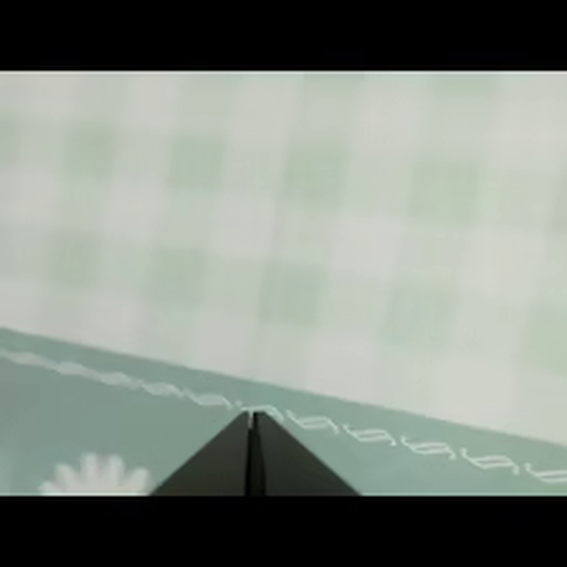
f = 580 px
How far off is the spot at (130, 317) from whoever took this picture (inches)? Roughly 15.7 in from the viewpoint.
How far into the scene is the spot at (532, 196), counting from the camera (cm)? About 33.5 cm from the camera.
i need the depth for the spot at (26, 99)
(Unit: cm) Around 40.8 cm.
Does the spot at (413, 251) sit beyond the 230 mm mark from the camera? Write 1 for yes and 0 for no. 1
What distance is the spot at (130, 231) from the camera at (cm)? It's 39.7 cm away.
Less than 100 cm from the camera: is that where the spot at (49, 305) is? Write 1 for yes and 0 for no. 1
